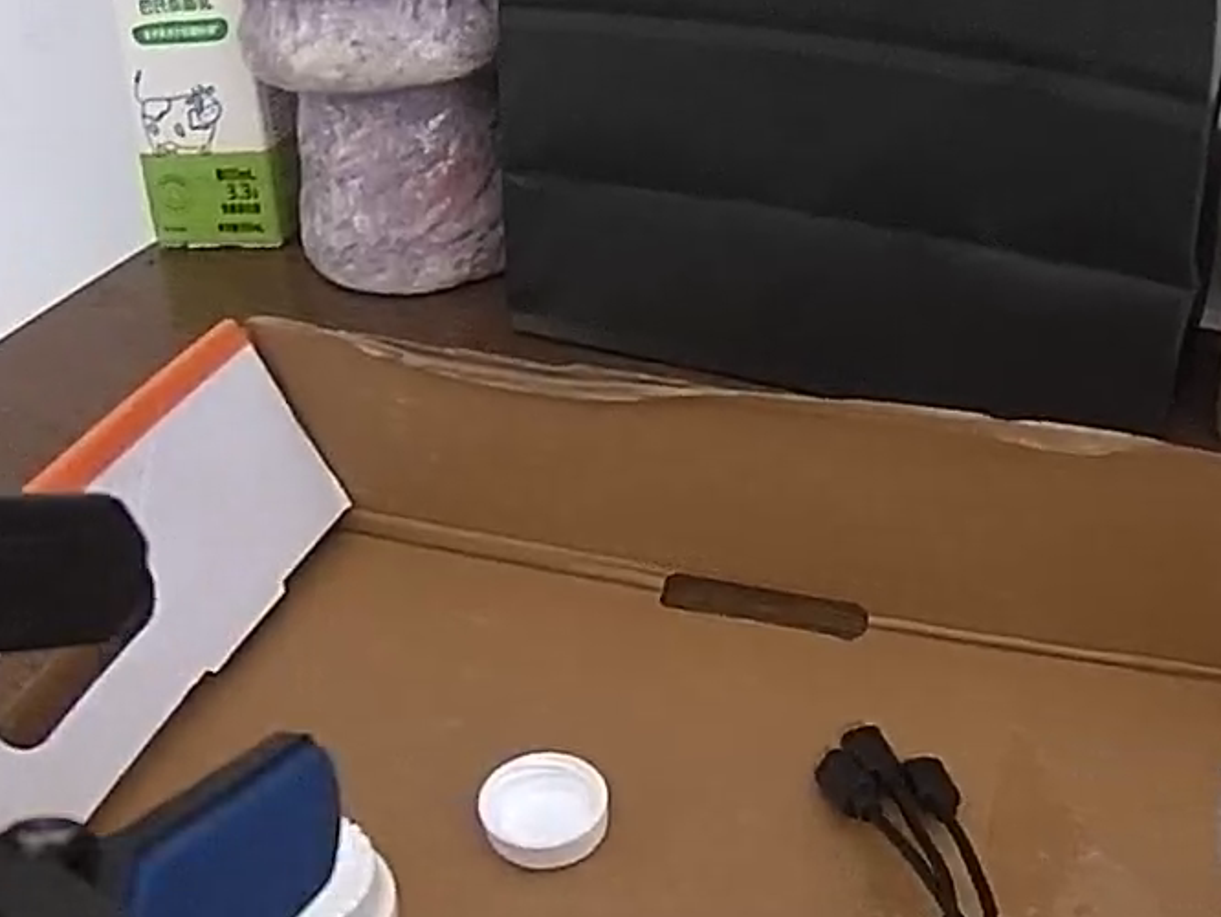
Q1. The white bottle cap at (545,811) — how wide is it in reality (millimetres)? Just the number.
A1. 31

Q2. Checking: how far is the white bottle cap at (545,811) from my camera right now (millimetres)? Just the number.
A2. 312

